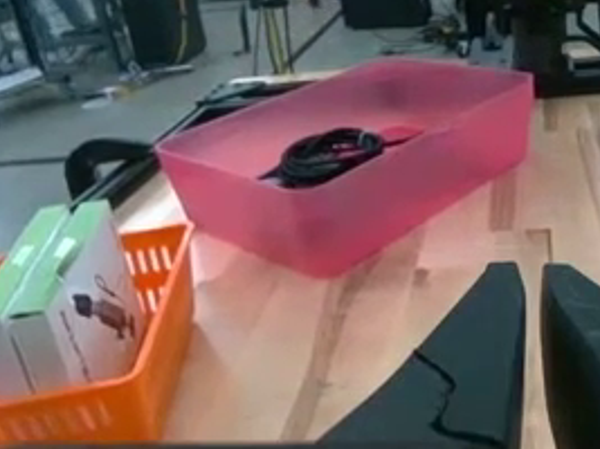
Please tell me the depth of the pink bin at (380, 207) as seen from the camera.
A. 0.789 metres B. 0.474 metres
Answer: B. 0.474 metres
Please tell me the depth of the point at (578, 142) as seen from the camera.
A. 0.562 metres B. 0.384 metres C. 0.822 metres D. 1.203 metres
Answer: A. 0.562 metres
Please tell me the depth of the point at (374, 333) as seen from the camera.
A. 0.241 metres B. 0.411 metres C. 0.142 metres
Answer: B. 0.411 metres
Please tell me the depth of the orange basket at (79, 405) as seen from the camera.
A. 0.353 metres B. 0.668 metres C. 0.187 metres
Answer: A. 0.353 metres
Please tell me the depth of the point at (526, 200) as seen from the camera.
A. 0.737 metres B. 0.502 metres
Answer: B. 0.502 metres
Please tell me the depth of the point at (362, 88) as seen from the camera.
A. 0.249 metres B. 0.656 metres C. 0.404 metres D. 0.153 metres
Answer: B. 0.656 metres
